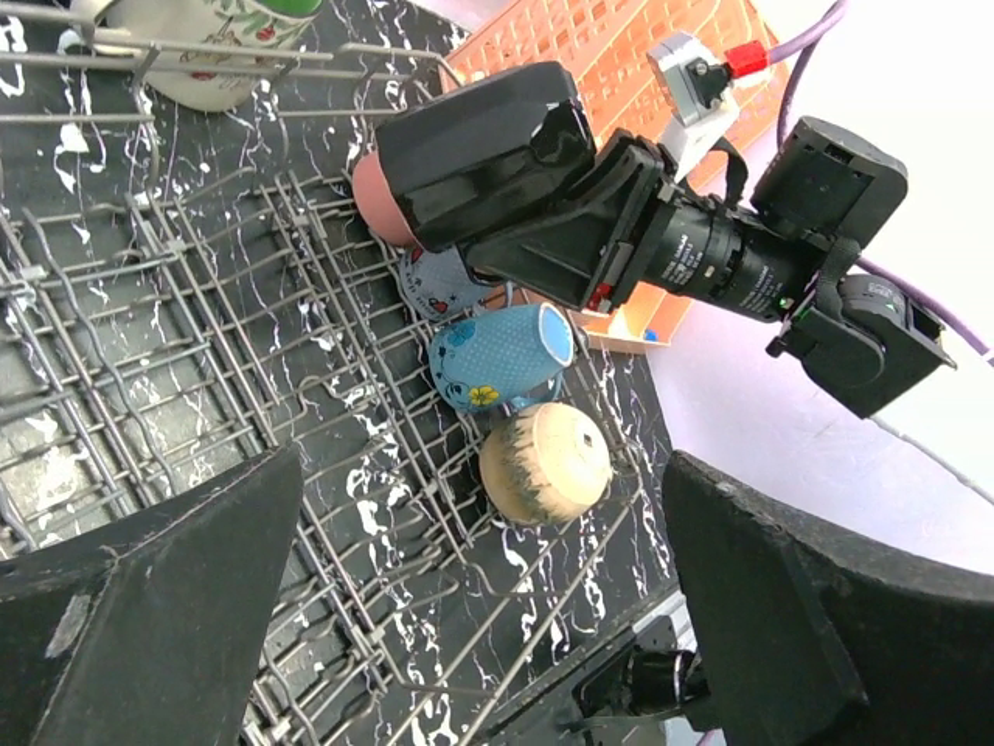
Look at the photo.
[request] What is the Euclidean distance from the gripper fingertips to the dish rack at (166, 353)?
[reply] 0.295 meters
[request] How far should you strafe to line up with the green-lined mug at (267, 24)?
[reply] left: 0.134 meters
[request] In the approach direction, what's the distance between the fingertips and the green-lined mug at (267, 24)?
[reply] 0.320 meters
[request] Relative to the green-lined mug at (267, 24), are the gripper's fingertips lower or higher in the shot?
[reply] lower
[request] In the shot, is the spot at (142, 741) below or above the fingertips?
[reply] below
